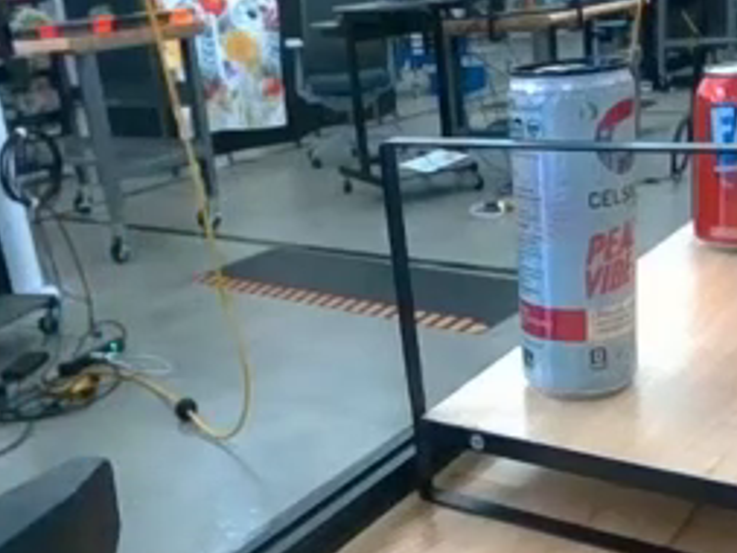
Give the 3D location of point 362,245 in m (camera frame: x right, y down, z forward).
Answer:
(-0.023, -0.131, 4.281)

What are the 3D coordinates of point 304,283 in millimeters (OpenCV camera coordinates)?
(-257, 36, 3850)

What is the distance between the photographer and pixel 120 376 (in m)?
3.081

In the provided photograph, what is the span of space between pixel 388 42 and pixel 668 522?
5314mm

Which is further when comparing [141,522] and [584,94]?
[141,522]

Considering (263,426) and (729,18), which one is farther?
(729,18)

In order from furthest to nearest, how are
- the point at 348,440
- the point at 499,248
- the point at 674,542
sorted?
1. the point at 499,248
2. the point at 348,440
3. the point at 674,542

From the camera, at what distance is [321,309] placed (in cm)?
350.4

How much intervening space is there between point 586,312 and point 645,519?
0.100 m

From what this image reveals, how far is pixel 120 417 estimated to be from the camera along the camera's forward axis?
9.122 ft

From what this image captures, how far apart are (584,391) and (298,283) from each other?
11.235 ft

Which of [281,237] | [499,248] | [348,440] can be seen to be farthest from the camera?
[281,237]

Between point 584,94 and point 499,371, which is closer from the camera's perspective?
point 584,94

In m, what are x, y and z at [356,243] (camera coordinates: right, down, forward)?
(-0.050, -0.146, 4.351)

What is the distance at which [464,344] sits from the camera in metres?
3.076

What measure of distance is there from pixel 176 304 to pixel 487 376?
3394 mm

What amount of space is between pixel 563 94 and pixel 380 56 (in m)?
5.278

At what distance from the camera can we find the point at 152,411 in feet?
9.189

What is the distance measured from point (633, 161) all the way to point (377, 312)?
116.66 inches

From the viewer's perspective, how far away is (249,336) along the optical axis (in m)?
3.319

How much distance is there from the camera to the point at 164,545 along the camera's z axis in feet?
6.773

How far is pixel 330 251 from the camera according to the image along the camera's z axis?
4.241m

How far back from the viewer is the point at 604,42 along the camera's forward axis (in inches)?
205.75
